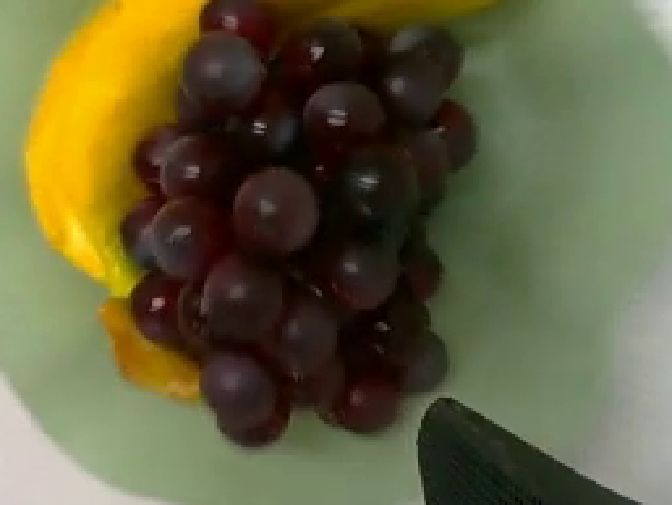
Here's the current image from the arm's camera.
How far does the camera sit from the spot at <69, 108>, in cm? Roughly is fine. Roughly 30cm.
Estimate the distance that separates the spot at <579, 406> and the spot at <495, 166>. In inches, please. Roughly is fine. Roughly 3in.
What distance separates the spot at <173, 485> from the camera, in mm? Roughly 354mm.
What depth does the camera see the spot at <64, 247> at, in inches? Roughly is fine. Roughly 12in.
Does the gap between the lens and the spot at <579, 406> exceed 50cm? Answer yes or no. No.
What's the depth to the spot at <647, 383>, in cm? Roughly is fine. Roughly 33cm.
